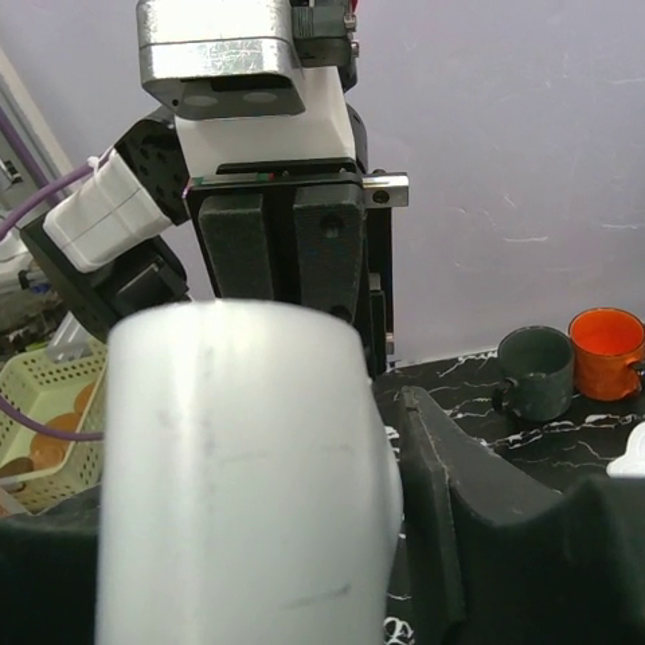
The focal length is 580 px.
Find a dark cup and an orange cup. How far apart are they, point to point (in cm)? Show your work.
Dark cup: at (535, 350), depth: about 74.6 cm
Orange cup: at (606, 329), depth: about 73.7 cm
Offset in the image plane: about 9.2 cm
Depth offset = 74.6 - 73.7 = 0.9 cm
Straight-line distance = sqrt(offset in the image plane^2 + depth offset^2) = sqrt(9.2^2 + 0.9^2) = 9.2 cm
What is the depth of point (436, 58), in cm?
63.9
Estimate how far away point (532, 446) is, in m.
0.706
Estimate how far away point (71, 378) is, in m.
1.015
